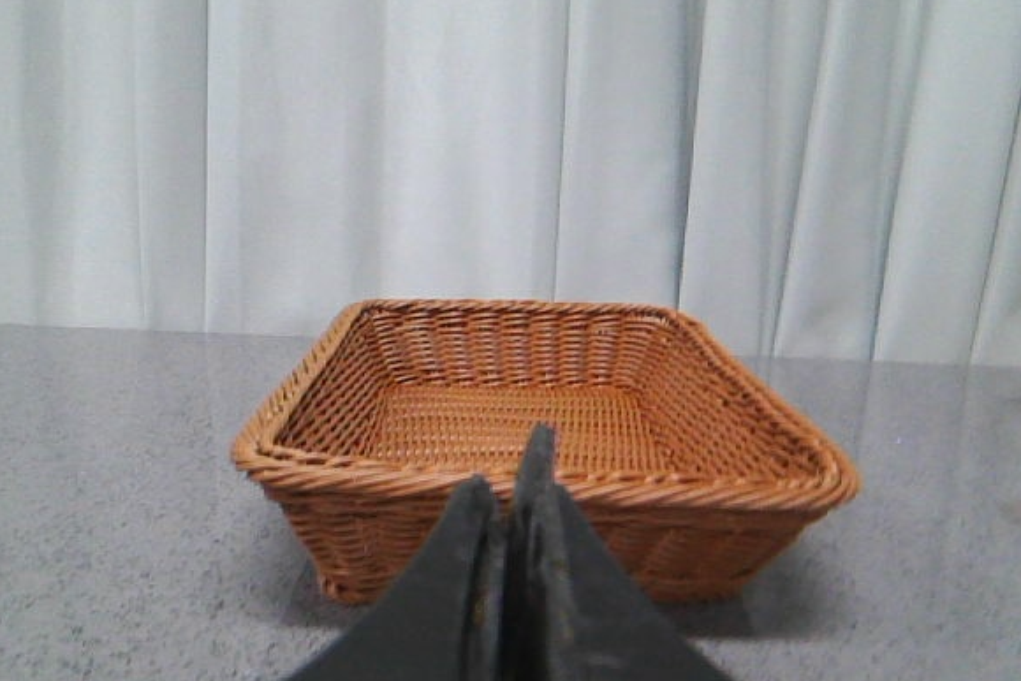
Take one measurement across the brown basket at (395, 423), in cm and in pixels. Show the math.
Actual span ~ 24.0 cm
Opposite edges: (233, 452), (837, 448)
Span in the image = sqrt((837 - 233)**2 + (452 - 448)**2) = 604 px
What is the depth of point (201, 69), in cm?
74.0
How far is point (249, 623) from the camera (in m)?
0.333
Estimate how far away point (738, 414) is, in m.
0.447
